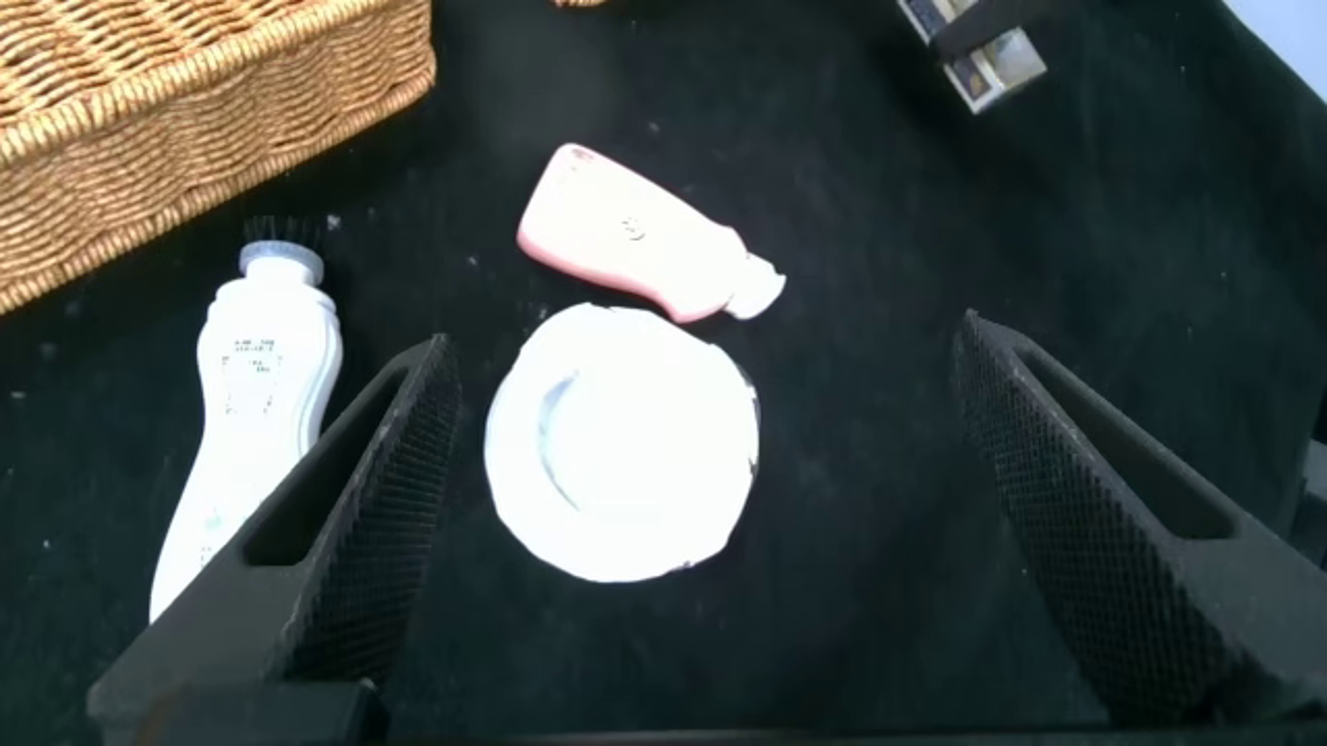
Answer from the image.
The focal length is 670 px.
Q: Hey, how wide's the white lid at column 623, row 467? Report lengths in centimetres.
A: Around 9.8 cm
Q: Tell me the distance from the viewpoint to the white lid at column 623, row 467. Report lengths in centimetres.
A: Around 24.1 cm
